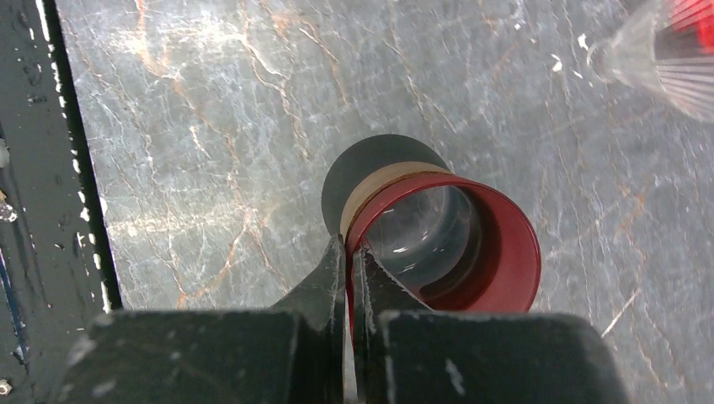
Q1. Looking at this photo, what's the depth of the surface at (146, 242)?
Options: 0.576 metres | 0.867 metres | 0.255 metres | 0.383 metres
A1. 0.255 metres

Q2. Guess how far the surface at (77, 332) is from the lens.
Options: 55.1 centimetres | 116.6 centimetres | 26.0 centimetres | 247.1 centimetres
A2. 26.0 centimetres

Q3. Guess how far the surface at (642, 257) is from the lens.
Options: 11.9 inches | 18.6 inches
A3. 11.9 inches

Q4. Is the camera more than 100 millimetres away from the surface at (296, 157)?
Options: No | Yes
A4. Yes

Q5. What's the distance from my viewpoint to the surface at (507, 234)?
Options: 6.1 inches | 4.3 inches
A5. 6.1 inches

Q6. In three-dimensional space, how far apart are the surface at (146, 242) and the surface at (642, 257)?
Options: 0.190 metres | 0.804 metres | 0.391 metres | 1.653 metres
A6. 0.391 metres

